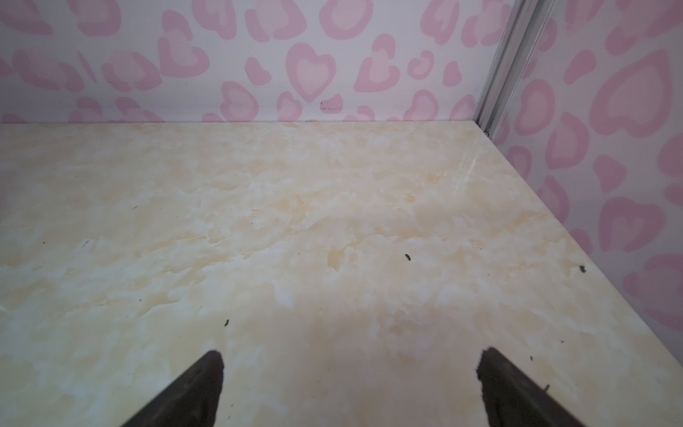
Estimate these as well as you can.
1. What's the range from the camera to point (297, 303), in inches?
7.9 in, roughly.
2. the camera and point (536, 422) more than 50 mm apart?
Yes
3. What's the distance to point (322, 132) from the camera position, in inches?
Looks like 15.0 in.
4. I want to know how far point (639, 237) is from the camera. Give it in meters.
0.246 m or so.
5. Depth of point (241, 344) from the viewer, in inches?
That's 7.0 in.
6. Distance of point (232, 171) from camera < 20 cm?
No
